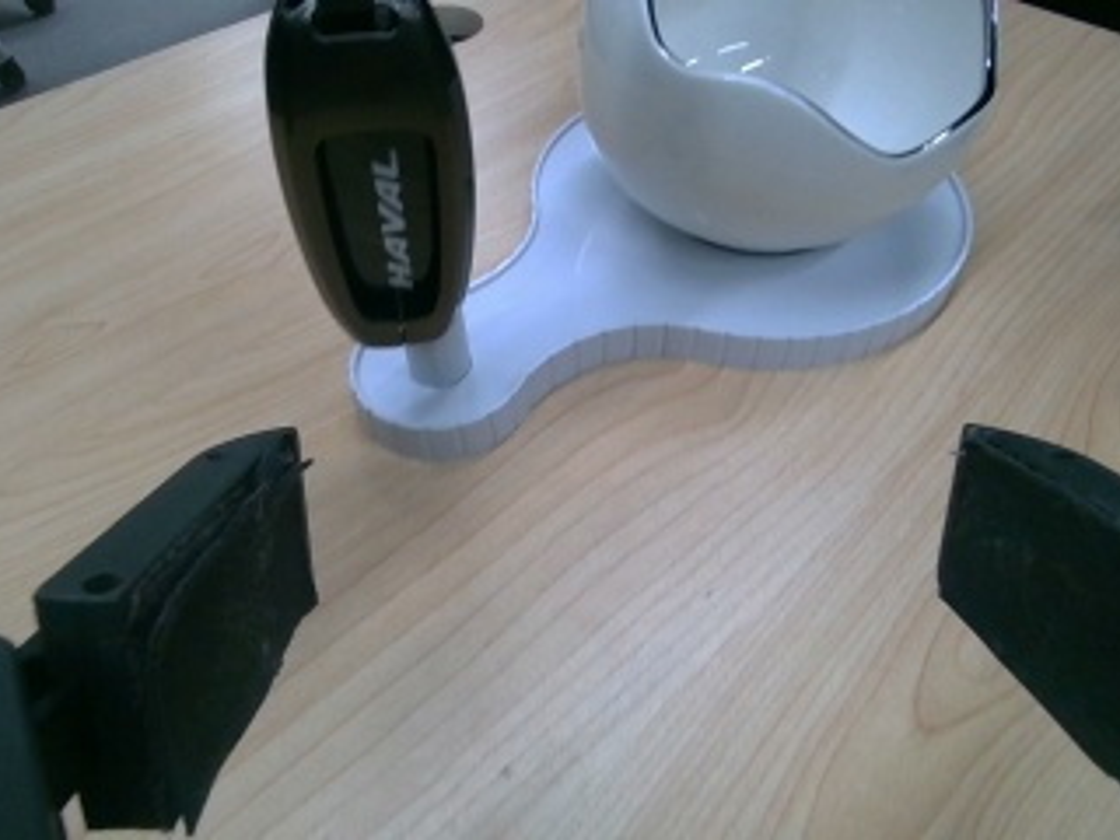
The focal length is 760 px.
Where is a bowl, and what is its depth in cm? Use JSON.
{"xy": [785, 113], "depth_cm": 20.1}
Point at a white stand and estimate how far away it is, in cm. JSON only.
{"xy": [610, 292], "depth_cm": 26.2}
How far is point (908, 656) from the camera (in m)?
0.195
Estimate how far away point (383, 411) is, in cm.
23.2
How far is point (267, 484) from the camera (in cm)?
8.6
